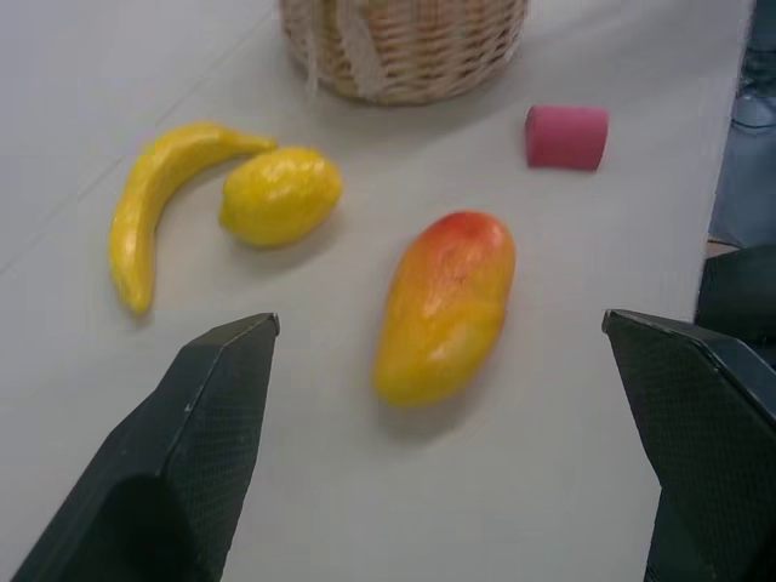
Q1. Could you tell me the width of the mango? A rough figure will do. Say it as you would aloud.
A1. six centimetres

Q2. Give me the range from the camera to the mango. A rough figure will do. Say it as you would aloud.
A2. twenty-one centimetres

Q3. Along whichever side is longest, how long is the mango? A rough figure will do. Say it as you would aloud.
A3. ten centimetres

